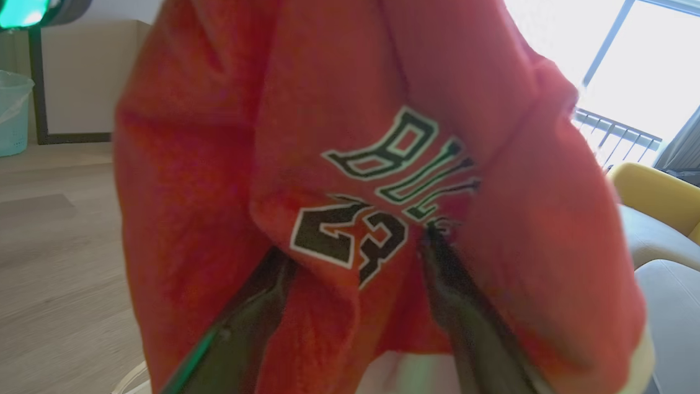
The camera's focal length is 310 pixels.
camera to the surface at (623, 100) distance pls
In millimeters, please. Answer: 2740mm
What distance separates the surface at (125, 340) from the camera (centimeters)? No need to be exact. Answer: 60cm
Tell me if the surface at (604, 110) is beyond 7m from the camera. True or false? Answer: false
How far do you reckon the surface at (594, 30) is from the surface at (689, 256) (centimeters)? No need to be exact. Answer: 247cm
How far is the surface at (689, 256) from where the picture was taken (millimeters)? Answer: 1277mm
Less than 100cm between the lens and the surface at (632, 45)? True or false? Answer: false
